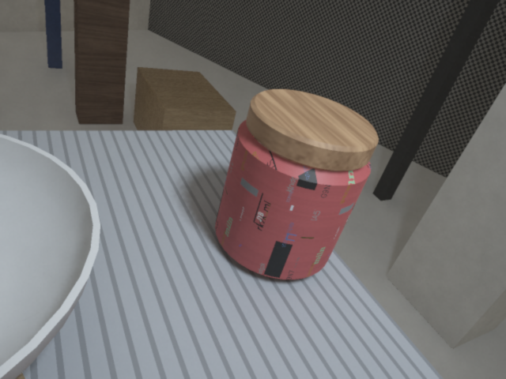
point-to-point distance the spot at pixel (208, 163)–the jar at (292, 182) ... 15.2cm.
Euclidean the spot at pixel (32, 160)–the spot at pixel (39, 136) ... 11.5cm.
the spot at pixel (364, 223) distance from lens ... 164.9cm.
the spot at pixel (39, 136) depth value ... 30.3cm.
